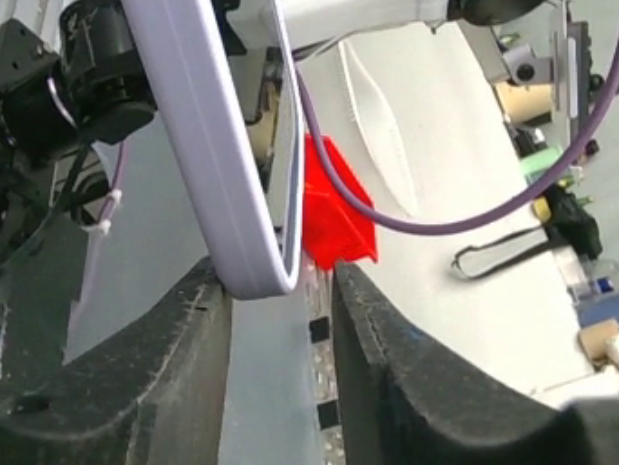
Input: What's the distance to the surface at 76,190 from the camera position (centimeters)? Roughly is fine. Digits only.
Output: 56
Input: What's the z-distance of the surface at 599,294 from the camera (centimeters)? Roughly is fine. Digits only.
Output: 242
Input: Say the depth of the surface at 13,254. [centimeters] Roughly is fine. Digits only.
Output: 48
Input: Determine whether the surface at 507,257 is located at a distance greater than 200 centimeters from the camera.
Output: Yes.
